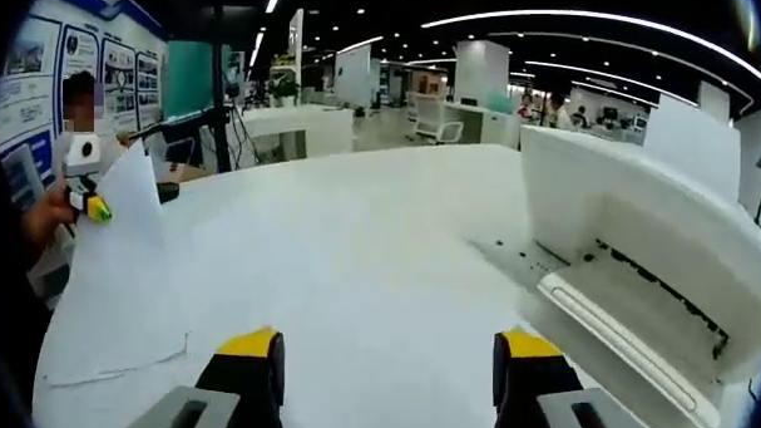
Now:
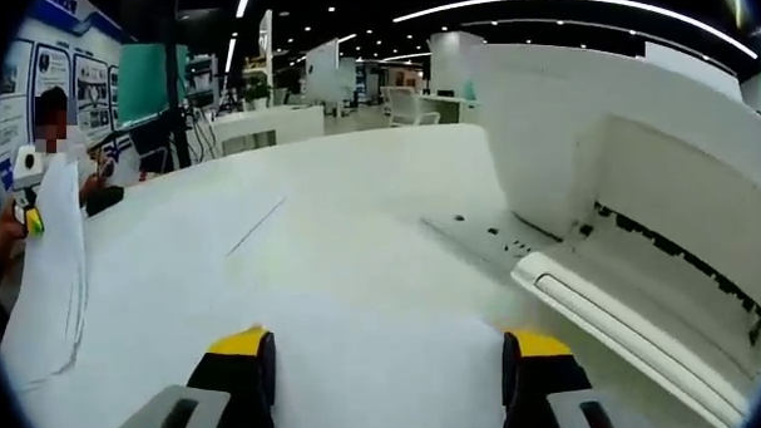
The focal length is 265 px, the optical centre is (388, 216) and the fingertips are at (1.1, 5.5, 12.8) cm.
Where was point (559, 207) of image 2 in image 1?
[570, 242]
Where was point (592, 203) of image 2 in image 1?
[594, 240]
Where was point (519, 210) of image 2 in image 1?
[541, 240]
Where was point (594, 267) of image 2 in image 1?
[592, 286]
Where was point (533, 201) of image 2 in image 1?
[552, 234]
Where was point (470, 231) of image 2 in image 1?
[507, 254]
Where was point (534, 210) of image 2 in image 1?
[552, 242]
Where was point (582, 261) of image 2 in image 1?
[584, 280]
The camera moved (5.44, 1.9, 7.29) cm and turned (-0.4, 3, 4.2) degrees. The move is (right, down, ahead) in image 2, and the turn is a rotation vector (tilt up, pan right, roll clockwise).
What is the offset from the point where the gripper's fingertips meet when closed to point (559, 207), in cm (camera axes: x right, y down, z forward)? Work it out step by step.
In image 1: (570, 242)
Lens distortion: too large to triangulate
Depth ~ 17.6 cm
Right of the camera ~ 13.4 cm
Down from the camera ~ -0.6 cm
Offset = (right, down, depth) - fingertips = (13.4, -0.6, 17.6) - (1.1, 5.5, 12.8) = (12.3, -6.1, 4.8) cm
Between the fingers? no
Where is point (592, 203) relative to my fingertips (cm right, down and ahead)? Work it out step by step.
In image 1: (594, 240)
Lens distortion: too large to triangulate
Depth ~ 17.5 cm
Right of the camera ~ 17.3 cm
Down from the camera ~ -1.0 cm
Offset = (right, down, depth) - fingertips = (17.3, -1.0, 17.5) - (1.1, 5.5, 12.8) = (16.2, -6.5, 4.7) cm
Between the fingers? no
